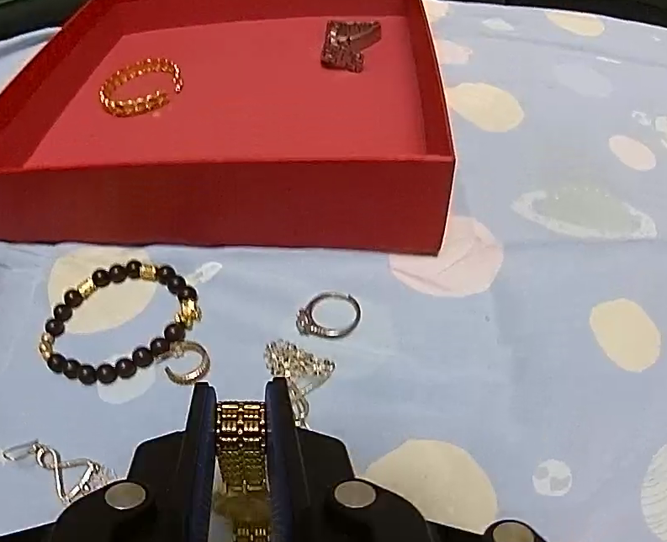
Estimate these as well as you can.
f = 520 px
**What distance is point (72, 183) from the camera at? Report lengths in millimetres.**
194 mm

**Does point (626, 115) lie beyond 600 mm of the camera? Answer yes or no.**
No

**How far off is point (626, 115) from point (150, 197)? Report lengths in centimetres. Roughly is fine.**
27 cm

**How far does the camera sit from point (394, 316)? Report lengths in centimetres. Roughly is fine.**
20 cm

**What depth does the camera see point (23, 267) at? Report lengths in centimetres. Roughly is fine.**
22 cm

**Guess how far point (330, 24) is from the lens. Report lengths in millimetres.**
328 mm

